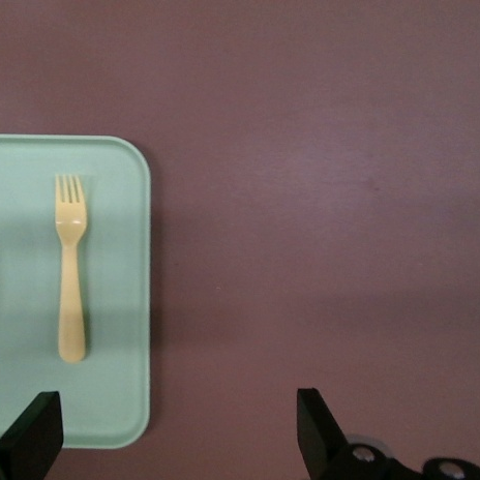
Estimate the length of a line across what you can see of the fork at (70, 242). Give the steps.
Actual span ≈ 15.9 cm
Edges: (70, 175), (70, 362)
Span in the image = 362 - 175 = 187 px
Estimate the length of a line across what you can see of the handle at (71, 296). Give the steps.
Actual span ≈ 10.0 cm
Edges: (71, 246), (71, 362)
Span in the image = 362 - 246 = 116 px
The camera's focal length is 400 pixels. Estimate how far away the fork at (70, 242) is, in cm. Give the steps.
Distance from the camera = focal length * actual span / span in the image = 400 * 15.9 / 187 = 34.0 cm
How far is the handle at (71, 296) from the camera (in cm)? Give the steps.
Distance from the camera = focal length * actual span / span in the image = 400 * 10.0 / 116 = 34.5 cm
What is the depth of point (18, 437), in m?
0.116
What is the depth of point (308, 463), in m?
0.132
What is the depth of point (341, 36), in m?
0.319
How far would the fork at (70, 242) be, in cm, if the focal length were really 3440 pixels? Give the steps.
Distance from the camera = focal length * actual span / span in the image = 3440 * 15.9 / 187 = 292.5 cm
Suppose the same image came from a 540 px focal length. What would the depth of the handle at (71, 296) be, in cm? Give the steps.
Distance from the camera = focal length * actual span / span in the image = 540 * 10.0 / 116 = 46.6 cm
